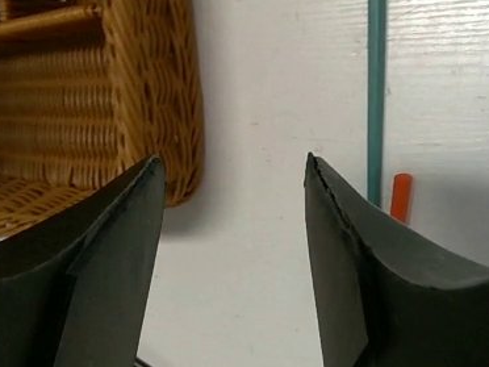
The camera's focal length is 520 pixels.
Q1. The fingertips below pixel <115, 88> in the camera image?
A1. yes

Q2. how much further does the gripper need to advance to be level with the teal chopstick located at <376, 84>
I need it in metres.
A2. 0.081

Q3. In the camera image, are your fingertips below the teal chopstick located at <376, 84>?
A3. yes

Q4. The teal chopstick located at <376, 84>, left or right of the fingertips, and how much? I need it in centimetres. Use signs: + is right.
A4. 6.2

